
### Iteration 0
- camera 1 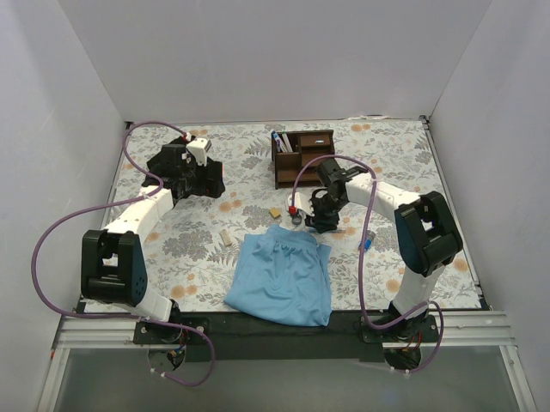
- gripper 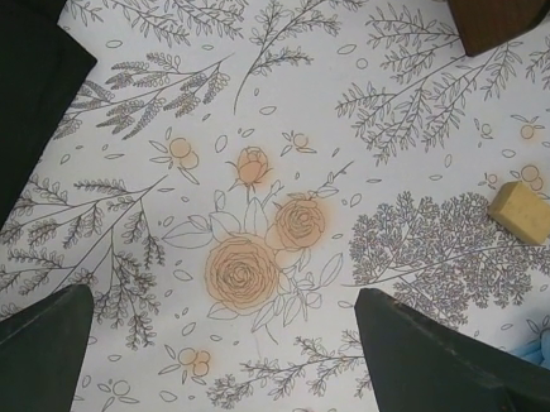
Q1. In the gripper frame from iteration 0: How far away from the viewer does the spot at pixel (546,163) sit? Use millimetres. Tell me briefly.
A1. 306 millimeters or so.


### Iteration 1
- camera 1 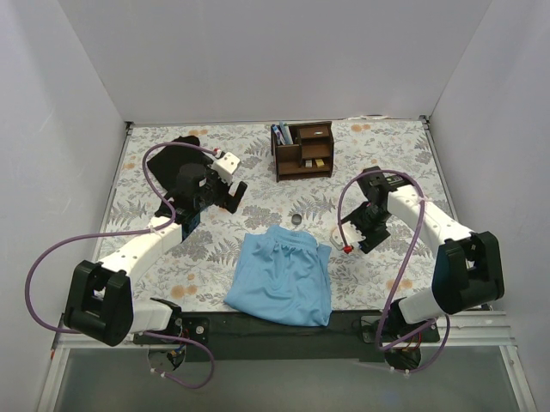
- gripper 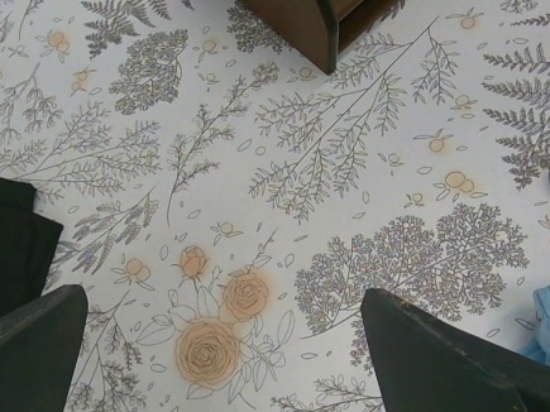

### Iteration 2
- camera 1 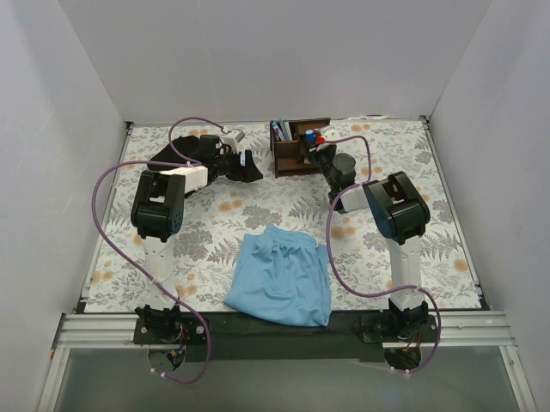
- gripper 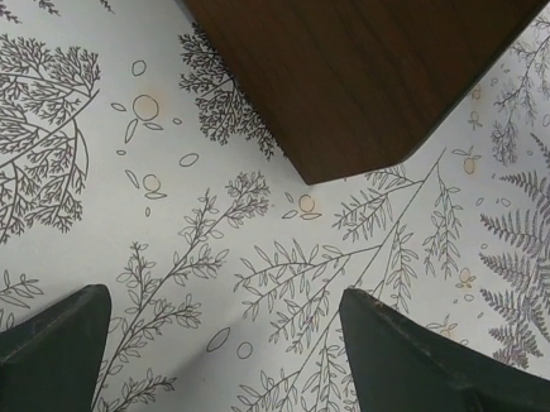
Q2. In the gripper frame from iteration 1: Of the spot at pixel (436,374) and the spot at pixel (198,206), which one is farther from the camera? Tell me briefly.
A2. The spot at pixel (198,206), by depth.

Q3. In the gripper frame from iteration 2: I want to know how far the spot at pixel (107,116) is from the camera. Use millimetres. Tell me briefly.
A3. 158 millimeters or so.

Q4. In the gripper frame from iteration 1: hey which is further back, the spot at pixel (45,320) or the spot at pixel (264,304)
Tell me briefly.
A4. The more distant is the spot at pixel (264,304).

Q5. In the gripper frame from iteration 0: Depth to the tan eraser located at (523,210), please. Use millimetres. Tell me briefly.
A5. 286 millimeters, roughly.

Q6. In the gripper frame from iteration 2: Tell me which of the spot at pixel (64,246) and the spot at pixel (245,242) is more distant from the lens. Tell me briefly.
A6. Farther: the spot at pixel (245,242)

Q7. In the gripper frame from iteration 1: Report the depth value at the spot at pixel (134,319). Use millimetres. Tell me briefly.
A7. The depth is 297 millimeters.

